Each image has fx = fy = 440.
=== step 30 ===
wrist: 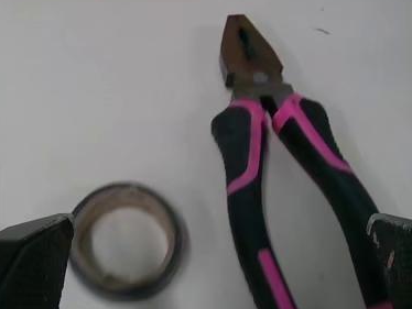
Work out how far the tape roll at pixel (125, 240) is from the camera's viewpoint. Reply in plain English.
The camera sees the tape roll at pixel (125, 240) at a depth of 16.1 cm.
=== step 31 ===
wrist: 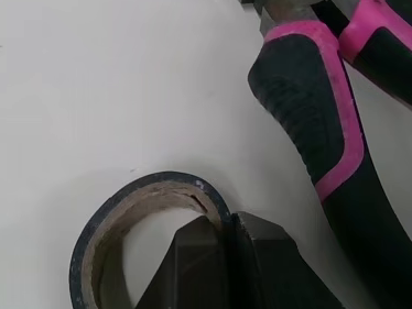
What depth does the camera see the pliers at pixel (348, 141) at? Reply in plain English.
The pliers at pixel (348, 141) appear at a camera distance of 9.6 cm.
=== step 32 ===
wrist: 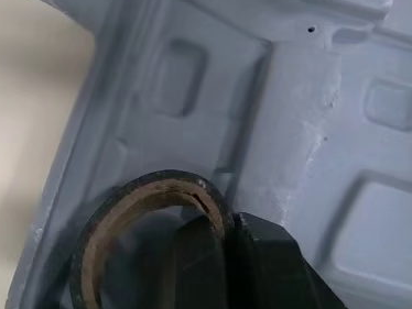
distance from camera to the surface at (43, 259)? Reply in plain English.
The distance from the camera to the surface at (43, 259) comes out to 9.7 cm.
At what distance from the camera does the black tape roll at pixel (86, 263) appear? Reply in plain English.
Looking through the camera, the black tape roll at pixel (86, 263) is about 9.6 cm away.
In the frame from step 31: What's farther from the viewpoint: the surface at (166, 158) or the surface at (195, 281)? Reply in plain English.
Of the surface at (166, 158) and the surface at (195, 281), the more distant from the viewpoint is the surface at (166, 158).
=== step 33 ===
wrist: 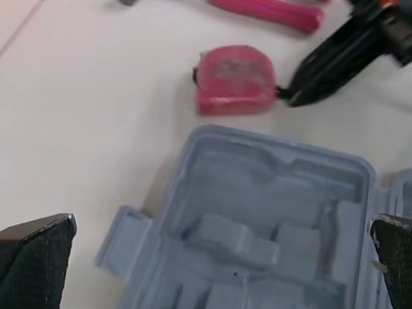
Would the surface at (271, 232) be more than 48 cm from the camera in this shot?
no
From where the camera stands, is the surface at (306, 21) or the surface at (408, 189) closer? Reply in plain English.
When the surface at (306, 21) and the surface at (408, 189) are compared by distance to the camera, the closer is the surface at (408, 189).
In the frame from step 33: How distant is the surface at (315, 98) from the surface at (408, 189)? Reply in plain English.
Measured point to point, the surface at (408, 189) and the surface at (315, 98) are 9.7 cm apart.
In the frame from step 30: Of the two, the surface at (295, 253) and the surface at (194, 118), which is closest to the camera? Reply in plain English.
In the depth comparison of the surface at (295, 253) and the surface at (194, 118), the closer one is the surface at (295, 253).
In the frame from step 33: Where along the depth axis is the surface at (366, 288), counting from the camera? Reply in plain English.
The distance from the camera to the surface at (366, 288) is 22.5 cm.
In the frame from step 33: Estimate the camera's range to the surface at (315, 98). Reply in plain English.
The depth of the surface at (315, 98) is 32.4 cm.
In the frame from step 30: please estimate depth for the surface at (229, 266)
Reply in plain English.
The surface at (229, 266) sits 15.9 cm from the camera.
